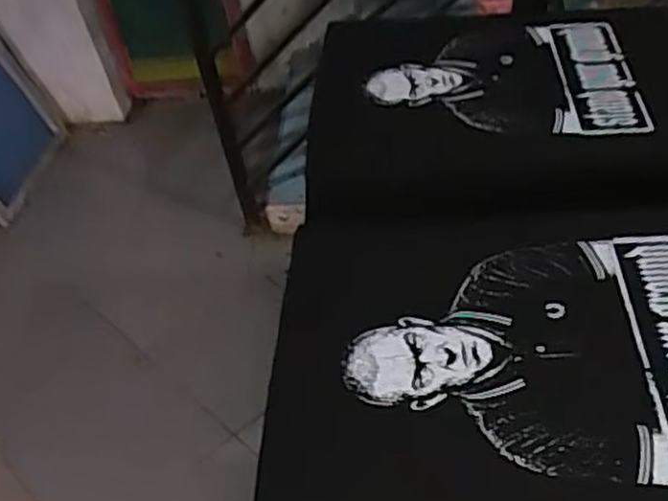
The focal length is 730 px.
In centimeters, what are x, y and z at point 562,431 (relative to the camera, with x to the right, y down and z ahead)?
(18.4, 14.5, 55.4)

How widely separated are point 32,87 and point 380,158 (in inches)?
82.30

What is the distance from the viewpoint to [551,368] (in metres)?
0.611

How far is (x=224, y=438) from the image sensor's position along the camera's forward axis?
1.835 meters

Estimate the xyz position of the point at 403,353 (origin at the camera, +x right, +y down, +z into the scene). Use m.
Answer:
(0.063, 0.093, 0.646)

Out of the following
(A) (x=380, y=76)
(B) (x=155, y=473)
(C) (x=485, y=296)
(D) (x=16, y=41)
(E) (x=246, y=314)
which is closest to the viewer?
(C) (x=485, y=296)

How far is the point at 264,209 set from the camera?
2.283 m

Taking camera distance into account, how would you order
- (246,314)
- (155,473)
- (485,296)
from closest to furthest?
1. (485,296)
2. (155,473)
3. (246,314)

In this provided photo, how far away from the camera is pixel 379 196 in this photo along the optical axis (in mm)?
833

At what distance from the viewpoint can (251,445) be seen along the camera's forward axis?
5.952ft

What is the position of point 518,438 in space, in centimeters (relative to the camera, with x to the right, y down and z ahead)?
(14.8, 15.0, 55.6)

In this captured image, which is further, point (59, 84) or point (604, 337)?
point (59, 84)

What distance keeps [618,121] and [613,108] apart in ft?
0.132

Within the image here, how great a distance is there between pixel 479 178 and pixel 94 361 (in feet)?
4.830

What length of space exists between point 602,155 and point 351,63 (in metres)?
0.368

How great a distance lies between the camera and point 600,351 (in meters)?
0.611

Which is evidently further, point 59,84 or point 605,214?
point 59,84

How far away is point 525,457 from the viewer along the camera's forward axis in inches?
21.40

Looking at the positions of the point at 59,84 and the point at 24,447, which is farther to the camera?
the point at 59,84

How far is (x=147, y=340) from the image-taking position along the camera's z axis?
6.562 feet

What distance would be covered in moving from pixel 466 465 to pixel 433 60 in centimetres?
63.9

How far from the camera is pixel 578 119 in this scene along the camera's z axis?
900 millimetres

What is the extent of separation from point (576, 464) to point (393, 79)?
2.058ft
